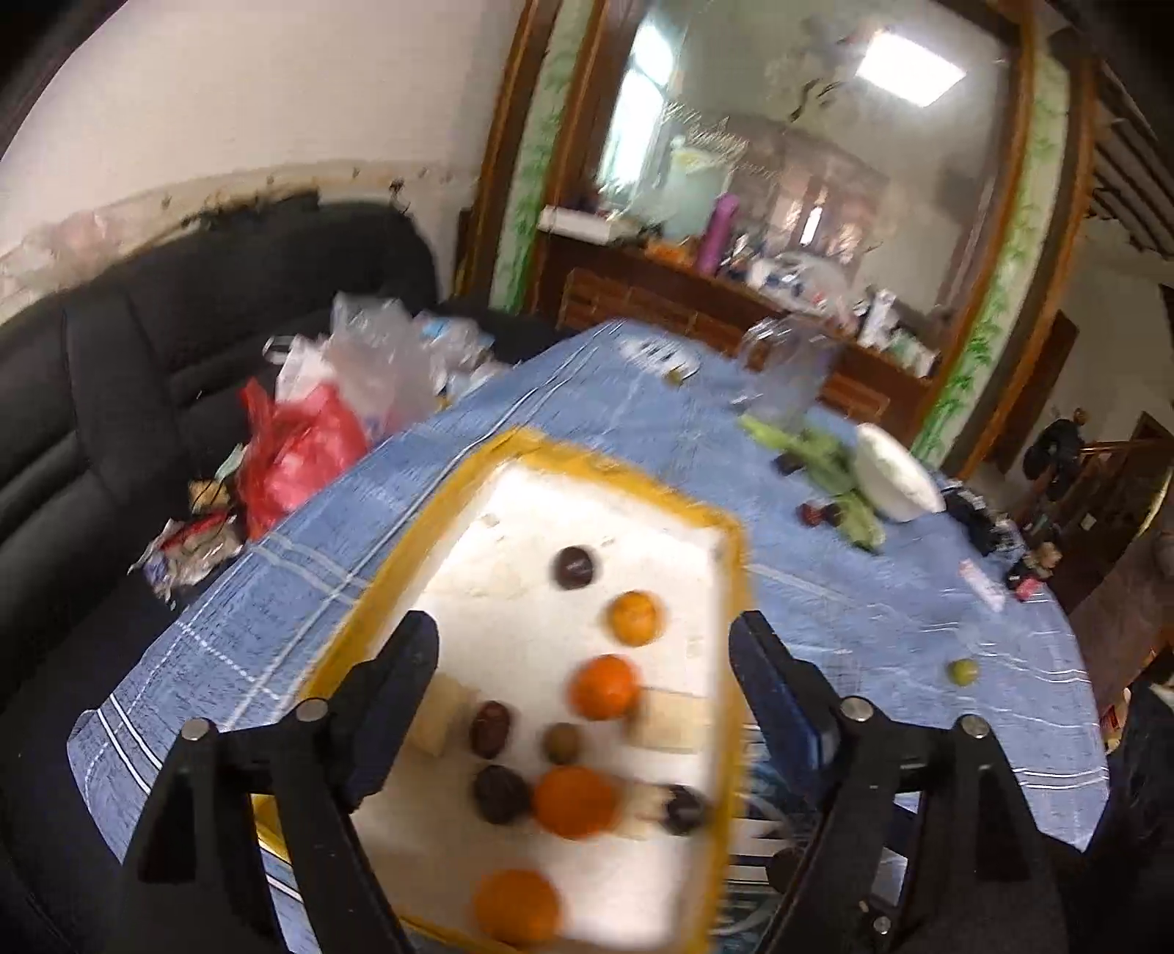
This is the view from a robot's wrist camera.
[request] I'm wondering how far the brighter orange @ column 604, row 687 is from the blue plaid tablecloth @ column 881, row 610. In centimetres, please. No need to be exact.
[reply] 28 cm
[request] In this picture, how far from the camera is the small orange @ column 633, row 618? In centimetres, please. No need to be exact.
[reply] 24 cm
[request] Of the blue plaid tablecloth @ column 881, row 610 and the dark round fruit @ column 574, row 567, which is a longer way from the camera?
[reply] the blue plaid tablecloth
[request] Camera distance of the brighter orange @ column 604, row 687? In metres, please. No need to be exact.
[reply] 0.20 m
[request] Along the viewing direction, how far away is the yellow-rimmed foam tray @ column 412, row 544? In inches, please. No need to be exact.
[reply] 9 in
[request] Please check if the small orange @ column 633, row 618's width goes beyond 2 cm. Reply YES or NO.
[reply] YES
